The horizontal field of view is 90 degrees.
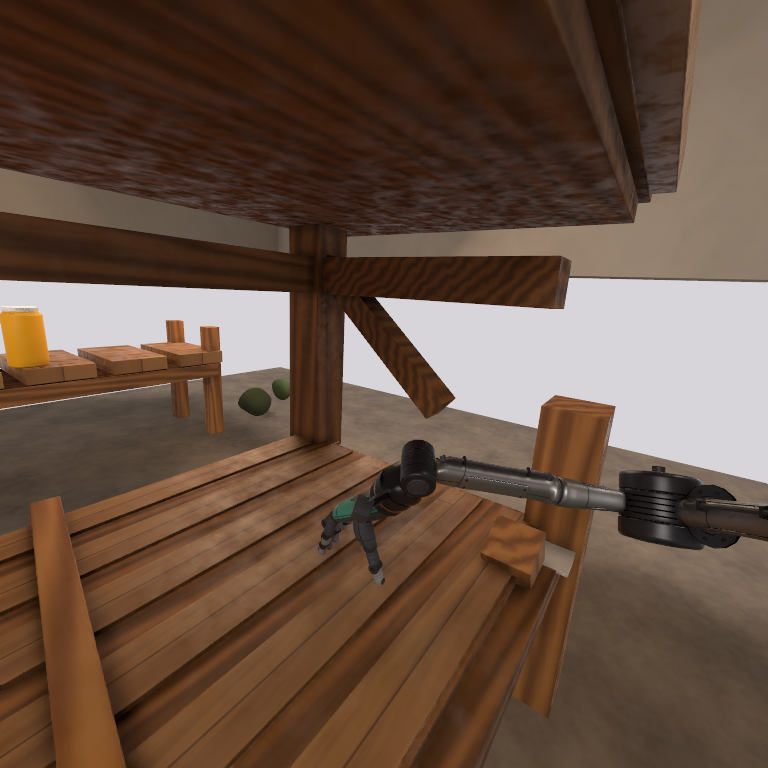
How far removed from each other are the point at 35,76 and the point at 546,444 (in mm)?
871

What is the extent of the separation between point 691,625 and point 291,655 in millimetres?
1902

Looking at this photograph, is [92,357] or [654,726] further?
[92,357]

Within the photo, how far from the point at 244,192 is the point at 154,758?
2.695 feet

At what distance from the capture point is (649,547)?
209.9 cm

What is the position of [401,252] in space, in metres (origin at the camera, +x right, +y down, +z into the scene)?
(0.145, -1.091, 3.167)

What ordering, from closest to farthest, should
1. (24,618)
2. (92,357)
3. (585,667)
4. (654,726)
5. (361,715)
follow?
(361,715), (24,618), (654,726), (585,667), (92,357)

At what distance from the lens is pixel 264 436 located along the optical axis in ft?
10.953

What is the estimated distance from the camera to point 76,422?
3.416 metres

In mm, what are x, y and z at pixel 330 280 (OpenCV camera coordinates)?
(-151, -291, 1074)

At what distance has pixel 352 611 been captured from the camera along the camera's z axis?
571 millimetres

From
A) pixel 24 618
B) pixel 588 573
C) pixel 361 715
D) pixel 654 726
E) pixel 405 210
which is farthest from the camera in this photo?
pixel 588 573

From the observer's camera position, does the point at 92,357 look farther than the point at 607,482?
No

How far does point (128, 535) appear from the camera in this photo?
2.336 ft

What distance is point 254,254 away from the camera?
924mm

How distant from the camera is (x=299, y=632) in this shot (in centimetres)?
53.2

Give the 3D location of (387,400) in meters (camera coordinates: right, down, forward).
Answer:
(0.043, 0.202, 4.661)

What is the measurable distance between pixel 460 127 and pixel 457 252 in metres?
2.632

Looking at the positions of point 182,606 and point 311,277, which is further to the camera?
point 311,277

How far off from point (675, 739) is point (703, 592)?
0.869 metres

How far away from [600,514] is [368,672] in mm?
2408

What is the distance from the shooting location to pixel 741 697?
1.310 m

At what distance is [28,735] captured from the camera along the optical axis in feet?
1.300
